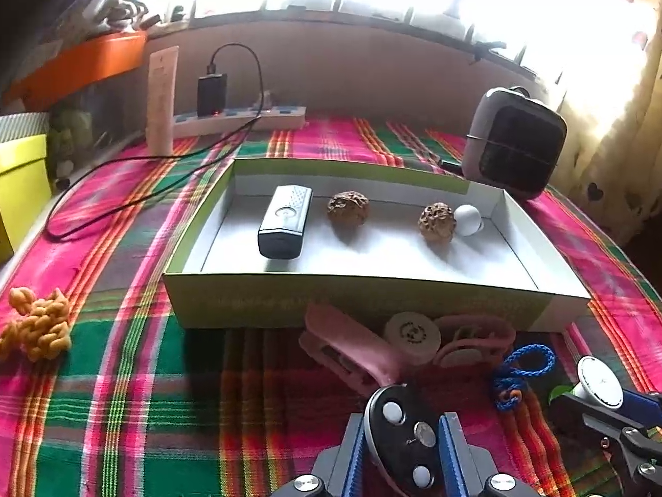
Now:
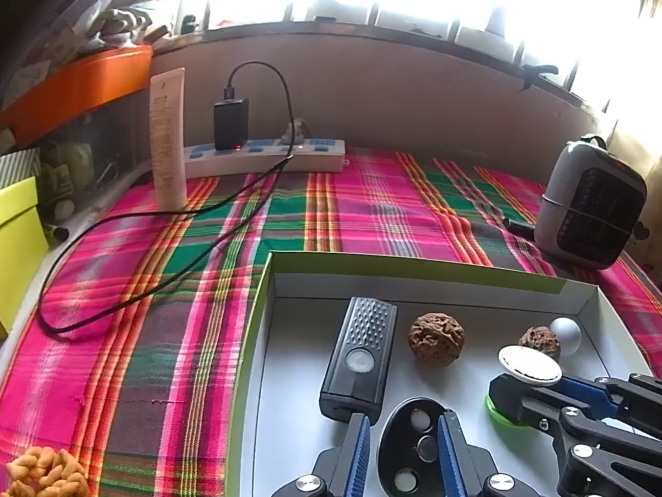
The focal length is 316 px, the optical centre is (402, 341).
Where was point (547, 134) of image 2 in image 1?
hidden
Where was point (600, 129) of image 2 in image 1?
[550, 98]
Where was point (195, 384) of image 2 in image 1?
[167, 244]
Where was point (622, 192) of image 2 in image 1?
[539, 127]
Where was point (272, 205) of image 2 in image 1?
[241, 150]
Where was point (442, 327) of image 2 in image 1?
[350, 196]
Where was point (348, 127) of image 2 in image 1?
[312, 97]
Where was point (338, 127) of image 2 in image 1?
[302, 97]
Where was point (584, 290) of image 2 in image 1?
[492, 193]
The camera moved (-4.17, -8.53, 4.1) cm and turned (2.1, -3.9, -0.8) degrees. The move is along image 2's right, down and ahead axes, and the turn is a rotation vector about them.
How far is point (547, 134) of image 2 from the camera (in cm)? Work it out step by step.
Same point in image 1: hidden, so can't triangulate
Depth by eye ≈ 49.8 cm
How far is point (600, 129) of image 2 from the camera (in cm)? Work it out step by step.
Same point in image 1: (550, 98)
Lens distortion: too large to triangulate
Depth by eye ≈ 49.3 cm
